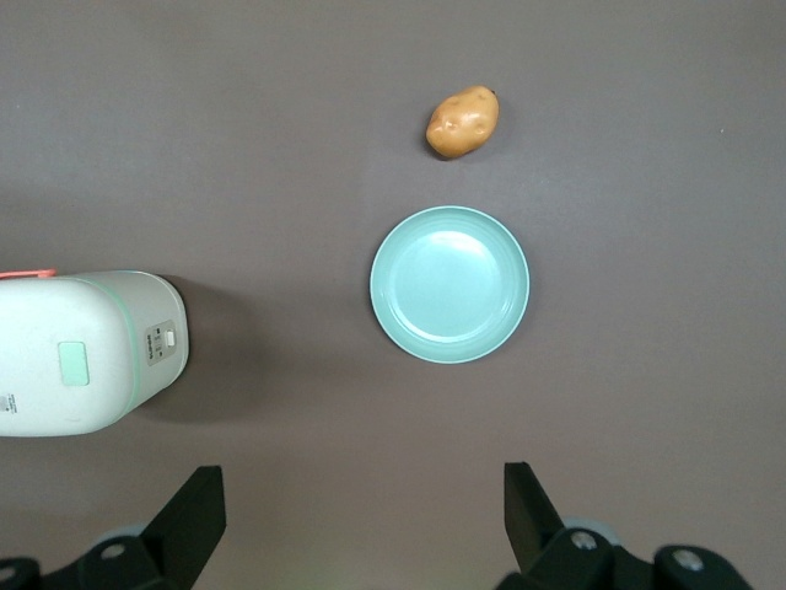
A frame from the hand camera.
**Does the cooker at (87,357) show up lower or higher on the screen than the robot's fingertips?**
higher

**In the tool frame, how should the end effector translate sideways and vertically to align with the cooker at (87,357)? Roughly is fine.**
left 29 cm and down 4 cm

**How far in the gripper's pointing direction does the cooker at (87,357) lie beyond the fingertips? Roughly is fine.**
roughly 30 cm

